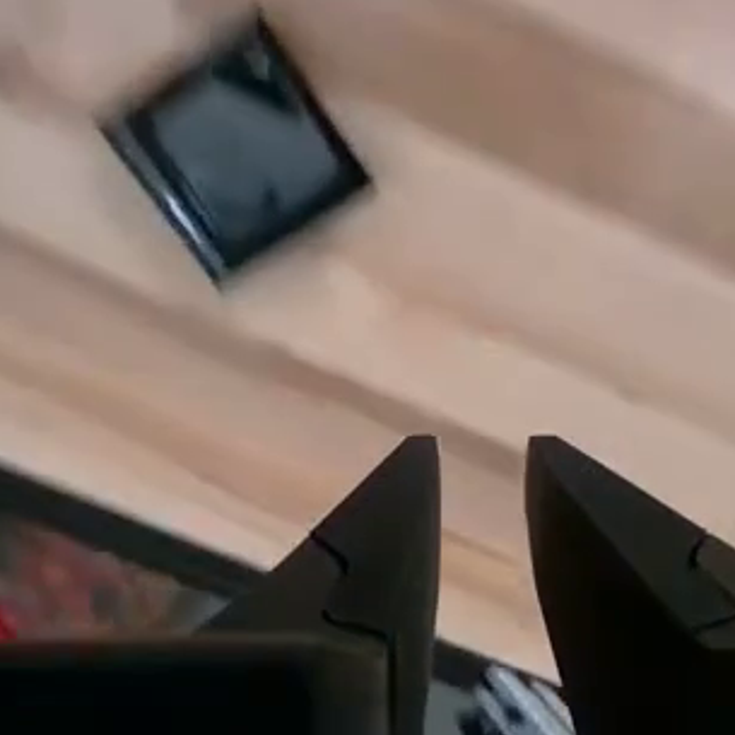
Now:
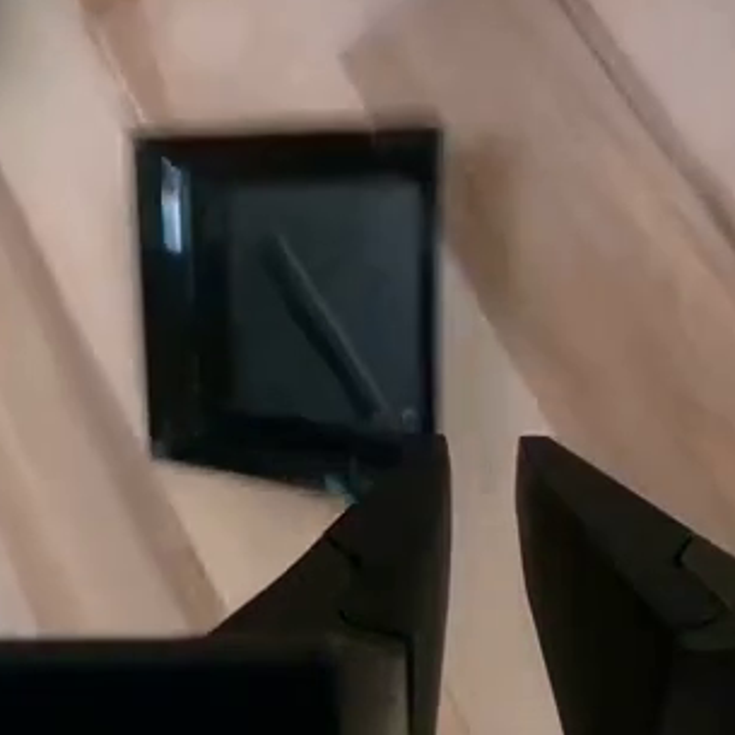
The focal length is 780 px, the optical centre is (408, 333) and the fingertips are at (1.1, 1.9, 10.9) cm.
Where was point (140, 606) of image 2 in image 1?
[269, 415]
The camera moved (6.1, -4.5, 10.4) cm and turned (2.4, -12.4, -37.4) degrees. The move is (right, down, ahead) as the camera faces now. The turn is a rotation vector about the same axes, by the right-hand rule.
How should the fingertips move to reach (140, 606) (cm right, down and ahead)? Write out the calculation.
Match in image 1: (269, 415)
Lens distortion: small
With the camera's turn undone = (269, 415) rotated by (-2.4, 12.4, 37.4) degrees = (397, 397)
Shift in x = 397 - 140 = 257 px
Pixels from centre = 397 - 408 = -11 px
Depth = (focal length * move right - pixels from centre * move ahead) / shift = (780 * 6.1 - (-11) * 10.4) / 257 = (4758 - (-114.4)) / 257 = 4872.4 / 257 = 19.0 cm
Right of the camera = (x - centre x) * depth / focal length = (140 - 408) * 19.0 / 780 = -6.5 cm
Down from the camera = (y - centre y) * depth / focal length = (606 - 333) * 19.0 / 780 = 6.7 cm
Offset = (right, down, depth) - fingertips = (-6.5, 6.7, 19.0) - (1.1, 1.9, 10.9) = (-7.6, 4.8, 8.1) cm
Between the fingers? no
